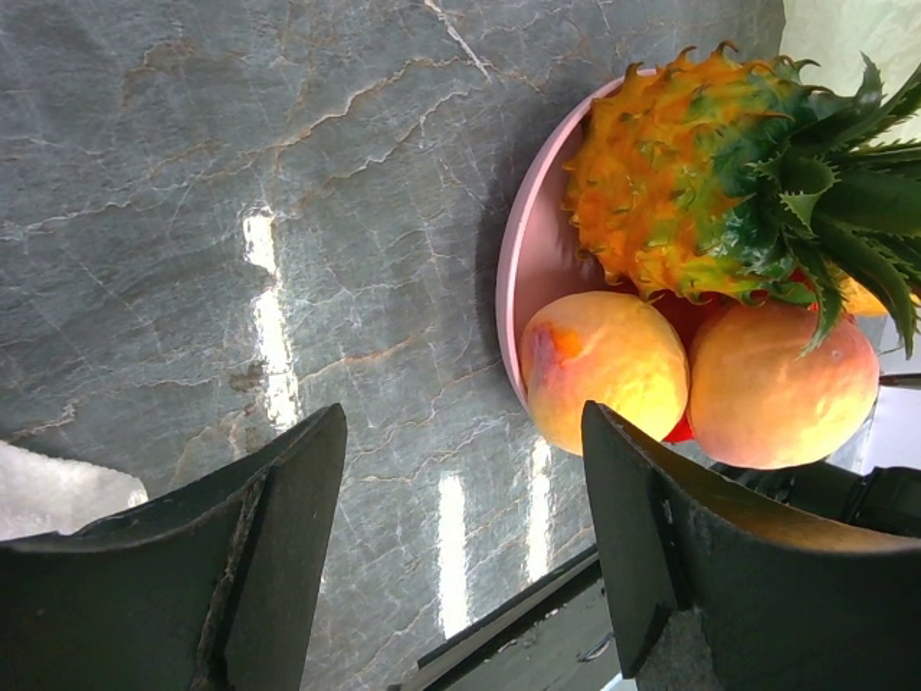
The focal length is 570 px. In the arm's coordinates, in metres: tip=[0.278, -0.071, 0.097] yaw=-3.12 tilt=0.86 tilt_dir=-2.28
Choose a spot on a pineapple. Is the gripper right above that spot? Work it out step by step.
Pineapple: at (730, 179)
Going straight down, the gripper lands at: (319, 344)
Offset right in the image: about 0.107 m
Offset up in the image: about 0.062 m
Image right, in the arm's axes = (cos(yaw), sin(yaw)) = (cos(-3.12), sin(-3.12)) = (-1.000, -0.022)
Image up, in the arm's axes = (-sin(yaw), cos(yaw)) = (0.022, -1.000)
Move = offset right * image right + offset up * image up = 0.107 * (-1.000, -0.022) + 0.062 * (0.022, -1.000) = (-0.106, -0.064) m
Target = tip + move = (0.278, -0.071) + (-0.106, -0.064) = (0.172, -0.135) m
Distance to move = sqrt((-0.106)^2 + (-0.064)^2) = 0.124 m
Lined up (within 0.02 m)? 0.124 >= 0.02, so no
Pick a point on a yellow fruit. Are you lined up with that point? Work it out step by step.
Yellow fruit: at (599, 346)
Going straight down, the gripper lands at: (319, 344)
Offset right in the image: about 0.089 m
Offset up in the image: about -0.002 m
Image right, in the arm's axes = (cos(yaw), sin(yaw)) = (cos(-3.12), sin(-3.12)) = (-1.000, -0.022)
Image up, in the arm's axes = (-sin(yaw), cos(yaw)) = (0.022, -1.000)
Move = offset right * image right + offset up * image up = 0.089 * (-1.000, -0.022) + (-0.002) * (0.022, -1.000) = (-0.089, 0.000) m
Target = tip + move = (0.278, -0.071) + (-0.089, 0.000) = (0.189, -0.071) m
Distance to move = sqrt((-0.089)^2 + 0.000^2) = 0.089 m
Lined up (within 0.02 m)? 0.089 >= 0.02, so no
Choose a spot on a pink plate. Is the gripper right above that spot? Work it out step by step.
Pink plate: at (541, 269)
Going straight down, the gripper lands at: (319, 344)
Offset right in the image: about 0.115 m
Offset up in the image: about 0.020 m
Image right, in the arm's axes = (cos(yaw), sin(yaw)) = (cos(-3.12), sin(-3.12)) = (-1.000, -0.022)
Image up, in the arm's axes = (-sin(yaw), cos(yaw)) = (0.022, -1.000)
Move = offset right * image right + offset up * image up = 0.115 * (-1.000, -0.022) + 0.020 * (0.022, -1.000) = (-0.115, -0.023) m
Target = tip + move = (0.278, -0.071) + (-0.115, -0.023) = (0.163, -0.094) m
Distance to move = sqrt((-0.115)^2 + (-0.023)^2) = 0.117 m
Lined up (within 0.02 m)? 0.117 >= 0.02, so no
